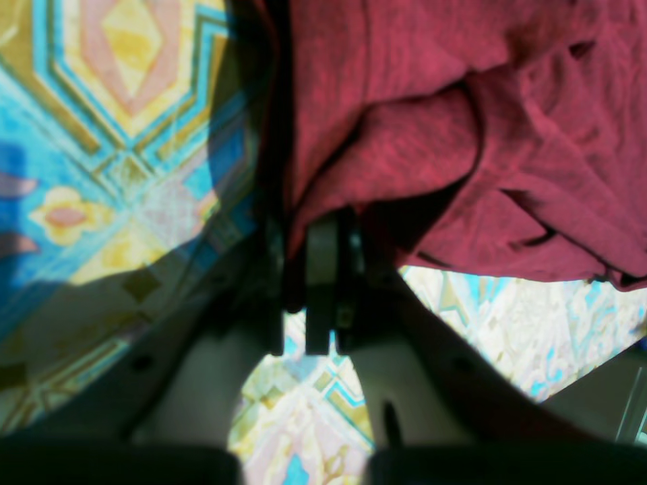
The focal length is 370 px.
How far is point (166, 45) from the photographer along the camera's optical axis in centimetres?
8.4

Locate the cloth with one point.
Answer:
[480, 100]

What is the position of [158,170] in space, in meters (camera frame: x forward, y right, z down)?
(0.089, -0.040, -0.018)

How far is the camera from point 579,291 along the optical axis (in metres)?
0.299

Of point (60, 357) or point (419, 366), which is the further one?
point (60, 357)

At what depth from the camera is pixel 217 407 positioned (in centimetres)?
8.0

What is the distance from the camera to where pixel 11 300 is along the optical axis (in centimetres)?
7.8

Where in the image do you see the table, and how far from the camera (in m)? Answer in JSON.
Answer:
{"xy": [42, 135], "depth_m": 0.075}

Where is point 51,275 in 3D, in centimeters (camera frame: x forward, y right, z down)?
(8.1, -6.2, 0.7)

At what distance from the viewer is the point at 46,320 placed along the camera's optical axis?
82 millimetres

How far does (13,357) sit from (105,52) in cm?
7.1

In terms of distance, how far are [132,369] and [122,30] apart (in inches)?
2.79

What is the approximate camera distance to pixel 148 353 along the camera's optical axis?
0.211 ft

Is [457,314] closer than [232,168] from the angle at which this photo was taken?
No

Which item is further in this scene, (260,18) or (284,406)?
(284,406)

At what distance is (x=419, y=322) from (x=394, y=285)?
0.49 inches

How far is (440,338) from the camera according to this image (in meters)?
0.069

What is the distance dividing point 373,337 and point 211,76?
0.246ft

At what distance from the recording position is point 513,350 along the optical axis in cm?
24.7
